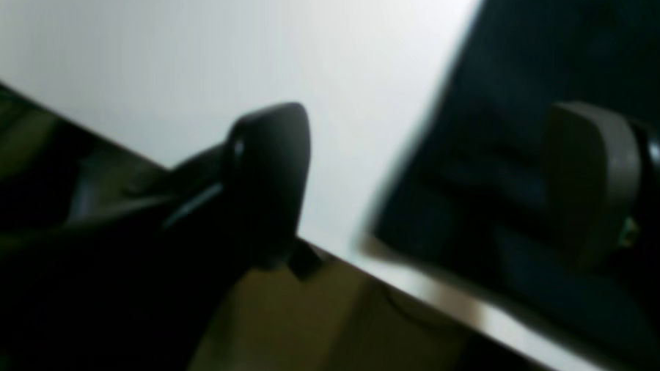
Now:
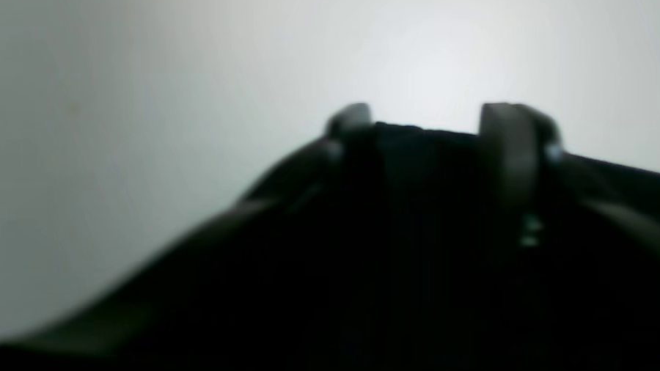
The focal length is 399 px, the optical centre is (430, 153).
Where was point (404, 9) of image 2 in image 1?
out of view
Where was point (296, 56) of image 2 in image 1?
out of view
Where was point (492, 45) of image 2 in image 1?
out of view
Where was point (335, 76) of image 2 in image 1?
out of view
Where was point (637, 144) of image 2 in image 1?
out of view
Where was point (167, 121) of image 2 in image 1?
out of view
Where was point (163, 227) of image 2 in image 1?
out of view
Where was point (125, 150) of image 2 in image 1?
out of view
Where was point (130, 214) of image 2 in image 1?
out of view
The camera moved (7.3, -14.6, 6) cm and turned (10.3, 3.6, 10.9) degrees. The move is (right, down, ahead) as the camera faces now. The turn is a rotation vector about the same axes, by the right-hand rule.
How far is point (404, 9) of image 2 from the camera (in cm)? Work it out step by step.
Same point in image 1: out of view, so can't triangulate
Depth ~ 16.6 cm
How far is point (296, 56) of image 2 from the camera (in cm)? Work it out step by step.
Same point in image 1: out of view, so can't triangulate
Depth ~ 15.9 cm
